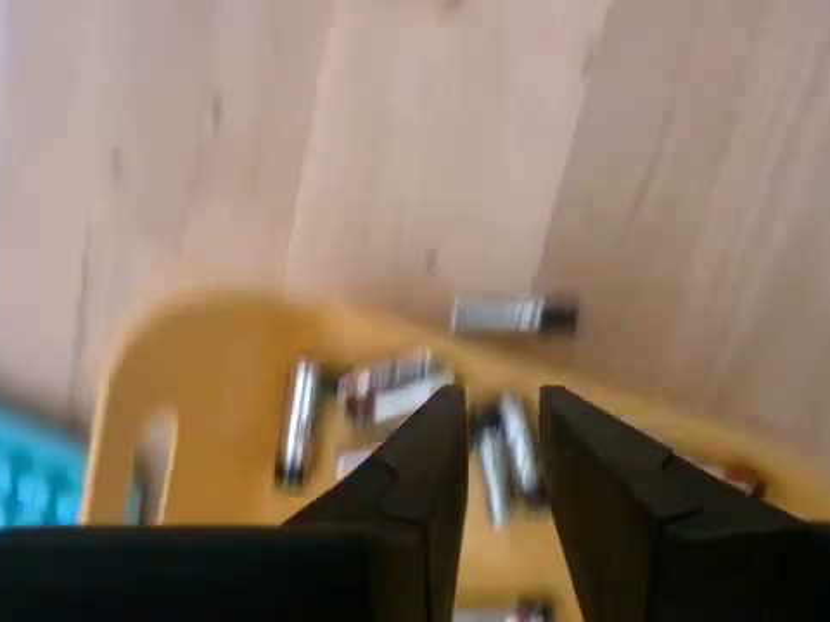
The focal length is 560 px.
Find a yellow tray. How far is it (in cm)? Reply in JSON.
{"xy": [206, 356], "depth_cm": 18.4}
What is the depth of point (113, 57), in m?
0.224
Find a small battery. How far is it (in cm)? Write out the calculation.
Position in the image: (545, 317)
Edges: (452, 316), (578, 316)
Size in pixels = 578 - 452 = 126 px
Physical size ≈ 4.5 cm
Depth = focal length × physical size / size in pixels = 560 × 4.5 / 126 = 20.0 cm
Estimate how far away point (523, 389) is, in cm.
20.1
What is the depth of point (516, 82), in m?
0.190
